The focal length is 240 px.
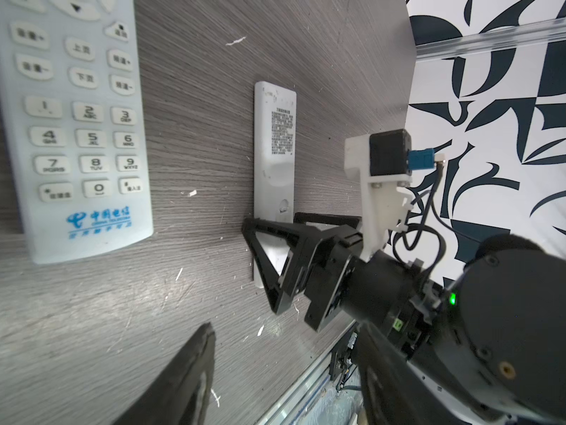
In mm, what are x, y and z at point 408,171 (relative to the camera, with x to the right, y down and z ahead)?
(90, -28, 169)

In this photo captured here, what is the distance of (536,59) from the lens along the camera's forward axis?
1.960 ft

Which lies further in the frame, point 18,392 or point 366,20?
point 366,20

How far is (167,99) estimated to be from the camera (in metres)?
0.150

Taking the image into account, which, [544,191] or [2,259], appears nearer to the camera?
[2,259]

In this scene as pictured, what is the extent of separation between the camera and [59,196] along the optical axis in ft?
0.331

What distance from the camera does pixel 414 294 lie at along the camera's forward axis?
0.548 feet

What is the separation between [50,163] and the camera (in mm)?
97

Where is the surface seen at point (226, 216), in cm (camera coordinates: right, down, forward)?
(-4.8, 0.3, 20.8)

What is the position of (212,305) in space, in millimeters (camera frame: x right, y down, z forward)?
(-62, 76, 213)

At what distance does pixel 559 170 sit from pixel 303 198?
718mm

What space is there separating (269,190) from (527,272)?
171 millimetres

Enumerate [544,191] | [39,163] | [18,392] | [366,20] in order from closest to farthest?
1. [39,163]
2. [18,392]
3. [366,20]
4. [544,191]

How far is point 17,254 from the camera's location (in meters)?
0.111

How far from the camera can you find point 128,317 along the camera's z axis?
0.514 ft

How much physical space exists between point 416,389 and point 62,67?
0.528 feet

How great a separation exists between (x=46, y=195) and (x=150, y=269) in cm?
7.7

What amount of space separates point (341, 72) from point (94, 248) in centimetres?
34.3

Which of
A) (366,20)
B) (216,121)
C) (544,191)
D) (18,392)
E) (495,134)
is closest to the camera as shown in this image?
(18,392)

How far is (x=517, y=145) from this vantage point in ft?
2.040

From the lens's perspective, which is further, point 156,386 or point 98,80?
point 98,80

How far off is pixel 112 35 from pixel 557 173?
2.944 feet

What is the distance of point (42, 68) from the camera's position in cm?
9.1
